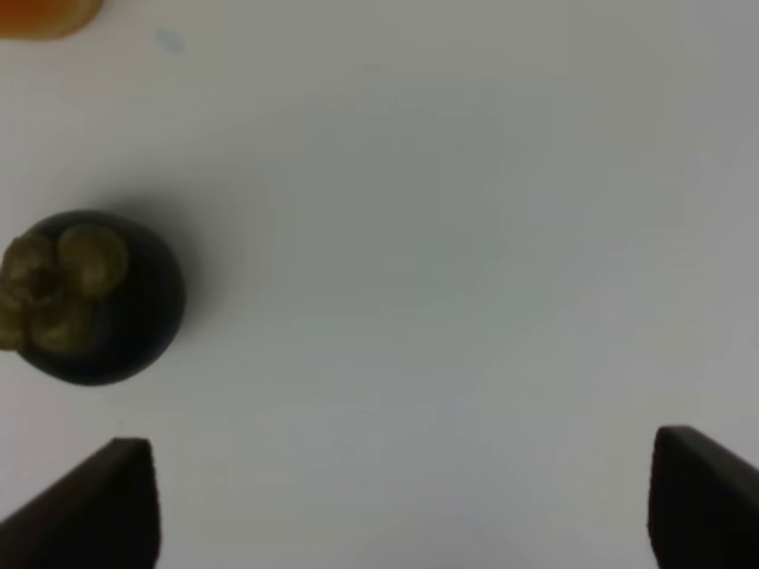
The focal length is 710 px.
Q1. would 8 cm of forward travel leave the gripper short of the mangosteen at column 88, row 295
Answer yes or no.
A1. yes

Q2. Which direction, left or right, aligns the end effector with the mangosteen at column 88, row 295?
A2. left

